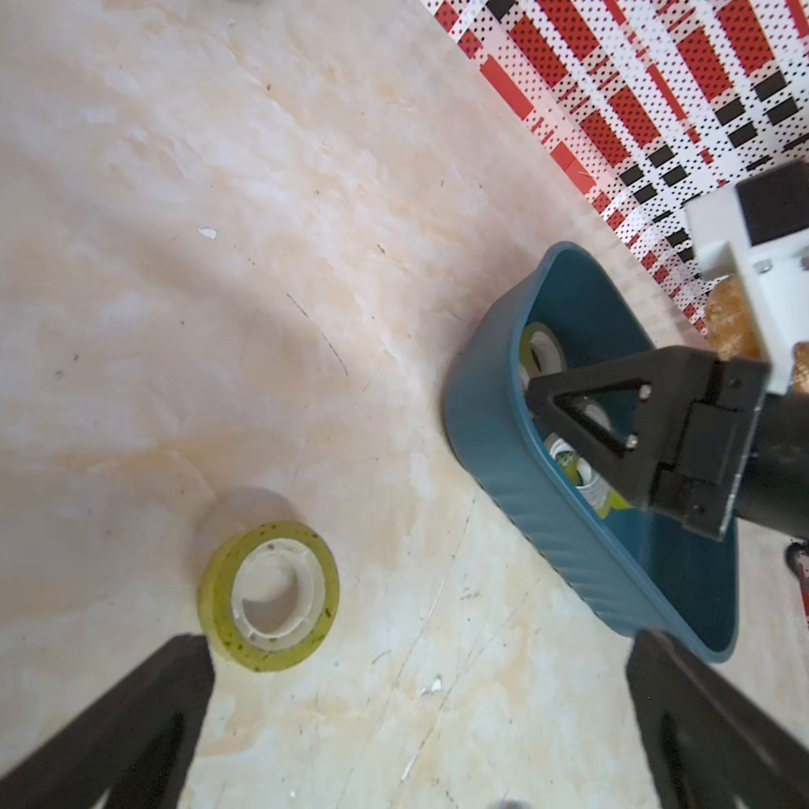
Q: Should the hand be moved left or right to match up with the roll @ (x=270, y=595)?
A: Confirmed: left.
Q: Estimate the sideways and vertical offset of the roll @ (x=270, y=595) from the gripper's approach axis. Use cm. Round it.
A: Move the gripper 6 cm left and 6 cm down.
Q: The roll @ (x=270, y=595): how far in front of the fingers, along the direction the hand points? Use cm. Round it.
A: Close to 6 cm.
